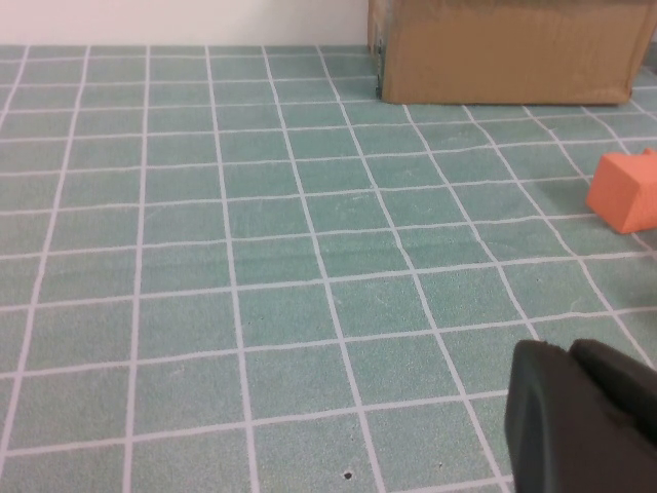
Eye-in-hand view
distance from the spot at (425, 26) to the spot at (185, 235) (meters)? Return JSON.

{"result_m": 0.234}

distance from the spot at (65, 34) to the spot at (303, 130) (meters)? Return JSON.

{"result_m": 0.232}

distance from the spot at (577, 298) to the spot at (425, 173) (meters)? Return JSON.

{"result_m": 0.132}

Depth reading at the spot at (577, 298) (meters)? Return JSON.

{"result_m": 0.334}

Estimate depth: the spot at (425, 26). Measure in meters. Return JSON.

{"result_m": 0.446}

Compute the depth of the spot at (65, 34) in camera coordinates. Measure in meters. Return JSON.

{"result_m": 0.521}

